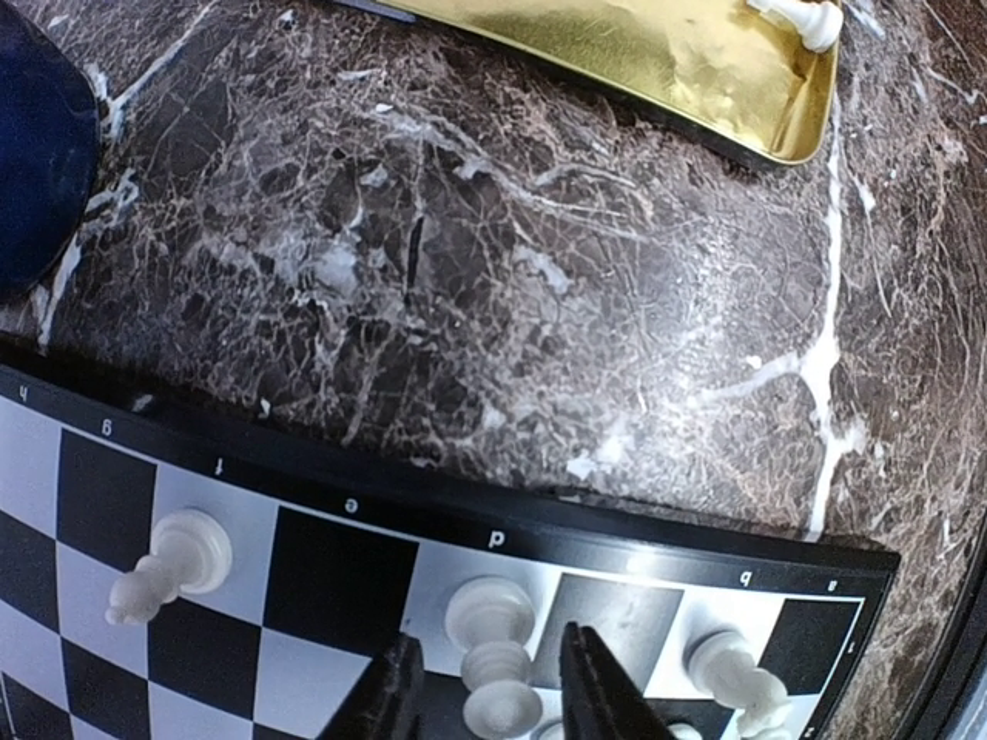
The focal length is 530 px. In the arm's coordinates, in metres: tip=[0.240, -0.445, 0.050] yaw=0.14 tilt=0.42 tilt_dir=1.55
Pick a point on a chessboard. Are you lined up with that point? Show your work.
Chessboard: pixel (355, 548)
Going straight down, the gripper lands at: (493, 652)
Offset right in the picture ~ -0.029 m
Offset up in the picture ~ 0.017 m
Picture right, in the arm's axes = (cos(yaw), sin(yaw)) = (cos(0.14), sin(0.14)) = (0.990, 0.140)
Picture up, in the arm's axes = (-sin(yaw), cos(yaw)) = (-0.140, 0.990)
Move = offset right * picture right + offset up * picture up = -0.029 * (0.990, 0.140) + 0.017 * (-0.140, 0.990) = (-0.031, 0.013) m
New position = tip + move = (0.240, -0.445) + (-0.031, 0.013) = (0.209, -0.432) m
Distance to move = sqrt((-0.031)**2 + 0.013**2) = 0.034 m
Lined up (within 0.02 m)? 0.034 >= 0.02, so no
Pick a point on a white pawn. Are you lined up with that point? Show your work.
White pawn: pixel (190, 561)
Going straight down, the gripper lands at: (493, 652)
Offset right in the picture ~ -0.063 m
Offset up in the picture ~ 0.016 m
Picture right, in the arm's axes = (cos(yaw), sin(yaw)) = (cos(0.14), sin(0.14)) = (0.990, 0.140)
Picture up, in the arm's axes = (-sin(yaw), cos(yaw)) = (-0.140, 0.990)
Move = offset right * picture right + offset up * picture up = -0.063 * (0.990, 0.140) + 0.016 * (-0.140, 0.990) = (-0.065, 0.007) m
New position = tip + move = (0.240, -0.445) + (-0.065, 0.007) = (0.175, -0.438) m
Distance to move = sqrt((-0.065)**2 + 0.007**2) = 0.065 m
Lined up (within 0.02 m)? 0.065 >= 0.02, so no
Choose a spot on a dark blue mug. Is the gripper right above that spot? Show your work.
Dark blue mug: pixel (50, 114)
Going straight down, the gripper lands at: (493, 652)
Offset right in the picture ~ -0.106 m
Offset up in the picture ~ 0.121 m
Picture right, in the arm's axes = (cos(yaw), sin(yaw)) = (cos(0.14), sin(0.14)) = (0.990, 0.140)
Picture up, in the arm's axes = (-sin(yaw), cos(yaw)) = (-0.140, 0.990)
Move = offset right * picture right + offset up * picture up = -0.106 * (0.990, 0.140) + 0.121 * (-0.140, 0.990) = (-0.122, 0.105) m
New position = tip + move = (0.240, -0.445) + (-0.122, 0.105) = (0.118, -0.340) m
Distance to move = sqrt((-0.122)**2 + 0.105**2) = 0.161 m
Lined up (within 0.02 m)? 0.161 >= 0.02, so no
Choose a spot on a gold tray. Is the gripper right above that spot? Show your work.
Gold tray: pixel (737, 77)
Going straight down, the gripper lands at: (493, 652)
Offset right in the picture ~ 0.076 m
Offset up in the picture ~ 0.137 m
Picture right, in the arm's axes = (cos(yaw), sin(yaw)) = (cos(0.14), sin(0.14)) = (0.990, 0.140)
Picture up, in the arm's axes = (-sin(yaw), cos(yaw)) = (-0.140, 0.990)
Move = offset right * picture right + offset up * picture up = 0.076 * (0.990, 0.140) + 0.137 * (-0.140, 0.990) = (0.056, 0.146) m
New position = tip + move = (0.240, -0.445) + (0.056, 0.146) = (0.296, -0.299) m
Distance to move = sqrt(0.056**2 + 0.146**2) = 0.156 m
Lined up (within 0.02 m)? 0.156 >= 0.02, so no
